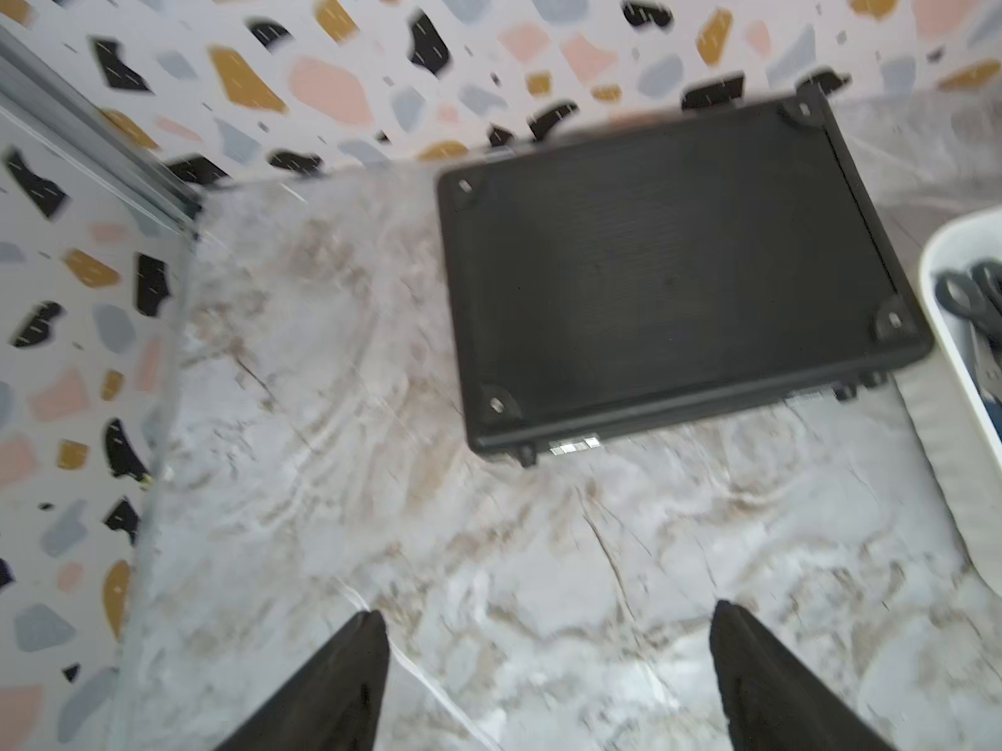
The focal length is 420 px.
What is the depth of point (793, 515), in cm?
28.8
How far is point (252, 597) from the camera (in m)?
0.297
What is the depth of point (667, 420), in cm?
26.4
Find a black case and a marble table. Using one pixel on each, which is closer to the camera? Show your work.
Black case: pixel (672, 286), depth ≈ 27.2 cm
Marble table: pixel (346, 507), depth ≈ 31.0 cm
Depths: 27.2 < 31.0
Closer: black case
